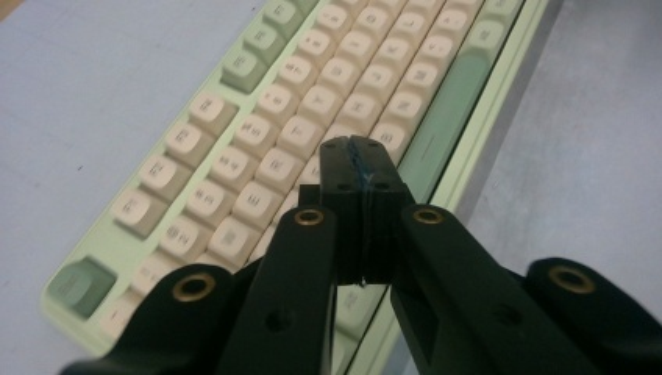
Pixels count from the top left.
To grasp the cream letter key at column 258, row 177, the gripper must open about 0.6 inches.
The z-distance from the camera to the cream letter key at column 258, row 177 is 6.0 inches.
As the crow flies, the green space bar at column 448, row 117 to the cream letter key at column 258, row 177 is 3.5 inches.
